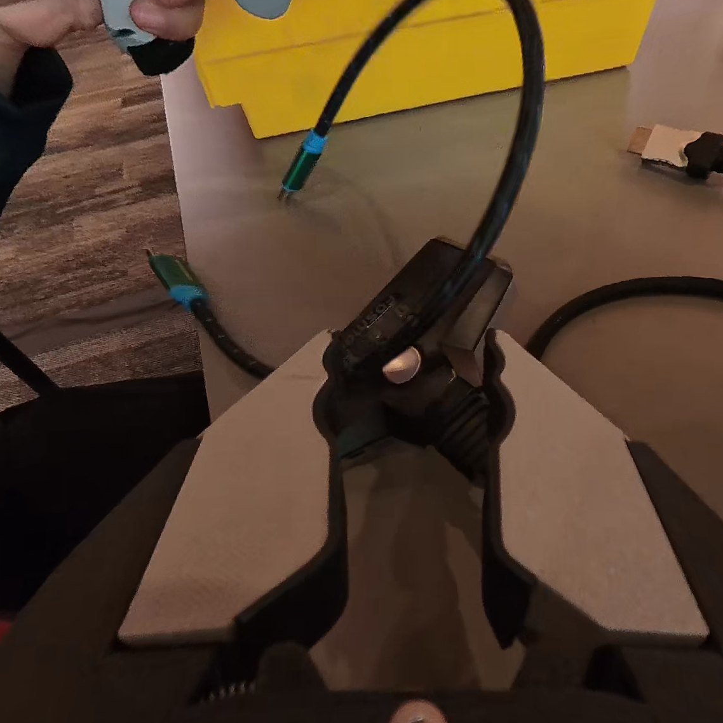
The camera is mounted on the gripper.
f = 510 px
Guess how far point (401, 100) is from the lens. Roughly 338mm.
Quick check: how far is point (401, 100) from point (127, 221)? About 1534mm, straight-line.
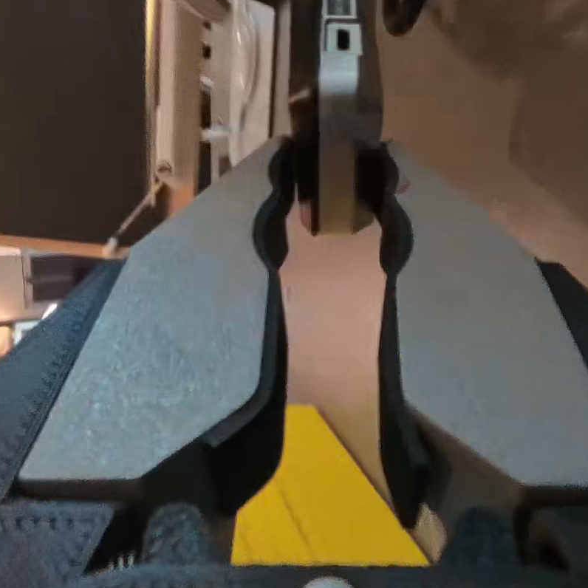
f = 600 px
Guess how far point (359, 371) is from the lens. Roughly 345mm.
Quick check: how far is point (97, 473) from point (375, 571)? About 32mm, straight-line.
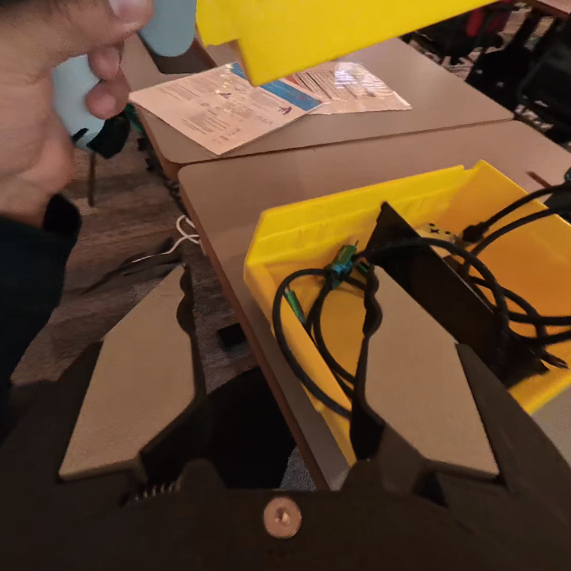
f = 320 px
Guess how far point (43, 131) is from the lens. Roughly 153mm.
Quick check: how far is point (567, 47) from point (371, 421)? About 2516mm, straight-line.
